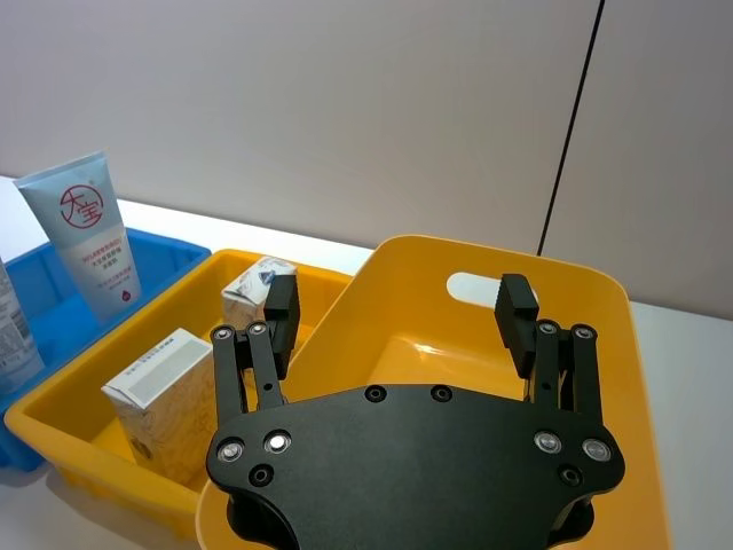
Question: Is the surface at (174, 146) more than 33cm from where the picture was taken?
Answer: Yes

Question: Who's farther from the camera here, the surface at (290, 210) or the surface at (656, 274)? Tell me briefly.
Answer: The surface at (290, 210), it's more distant.

Question: Calculate the distance from the surface at (543, 164) to the surface at (290, 210). Answer in cm. Tell me briefly.
Answer: That's roughly 31.6cm.

Question: How far off is the surface at (294, 70) from whoever took this picture? Answer in cm. Tell me briefly.
Answer: I'd say 49.0cm.

Question: Tell me which of the surface at (546, 264) and the surface at (462, 292) sits nearer to the lens. Tell me briefly.
Answer: The nearer one is the surface at (546, 264).

Question: How much distance separates the camera from the surface at (543, 164)? Answer in cm. Tell me briefly.
Answer: Close to 43.9cm.

